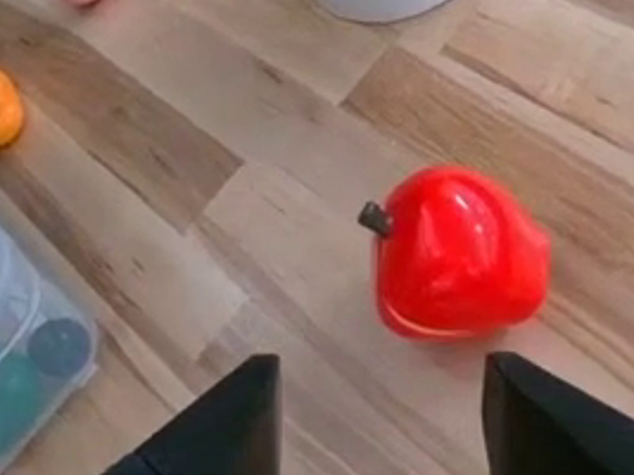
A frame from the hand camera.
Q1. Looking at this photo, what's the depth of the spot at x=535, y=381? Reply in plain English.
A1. 3.7 inches.

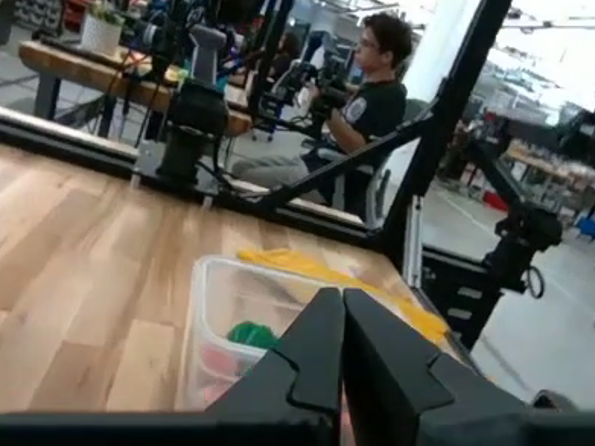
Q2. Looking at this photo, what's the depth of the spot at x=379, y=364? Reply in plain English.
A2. 2.9 inches.

